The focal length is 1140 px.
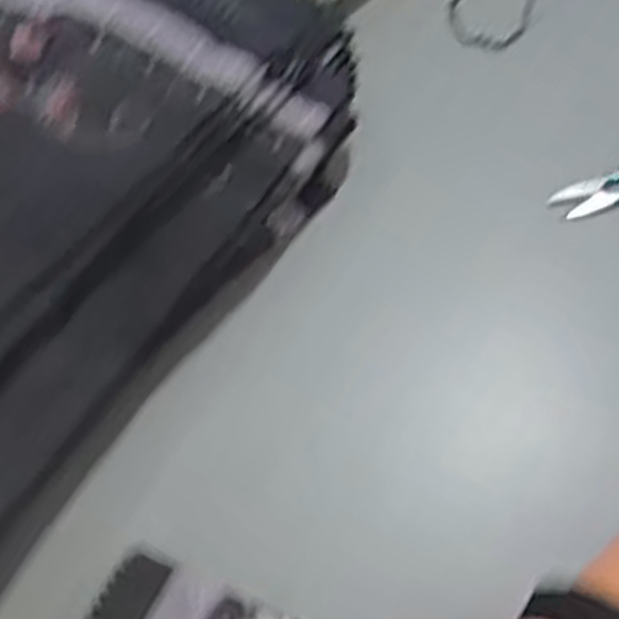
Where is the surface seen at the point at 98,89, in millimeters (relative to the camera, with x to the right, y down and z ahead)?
(-125, -129, 691)

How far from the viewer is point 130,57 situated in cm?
70.6

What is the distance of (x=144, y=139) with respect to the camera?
68.4 cm

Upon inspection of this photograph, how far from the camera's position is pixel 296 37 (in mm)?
741

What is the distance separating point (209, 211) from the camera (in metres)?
0.670

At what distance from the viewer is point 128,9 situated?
28.20 inches

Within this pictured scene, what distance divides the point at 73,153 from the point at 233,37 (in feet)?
0.420

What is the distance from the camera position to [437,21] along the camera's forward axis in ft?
2.638

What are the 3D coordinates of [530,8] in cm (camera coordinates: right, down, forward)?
(15.5, -21.0, 81.4)

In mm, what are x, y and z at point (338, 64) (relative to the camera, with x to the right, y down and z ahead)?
(19, -158, 755)

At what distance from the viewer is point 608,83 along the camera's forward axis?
80.1 cm

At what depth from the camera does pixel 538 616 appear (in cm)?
36.8

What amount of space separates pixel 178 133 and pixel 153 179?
0.035 m

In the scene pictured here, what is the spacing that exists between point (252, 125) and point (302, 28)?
0.092 metres

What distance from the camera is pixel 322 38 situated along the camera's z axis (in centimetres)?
75.2
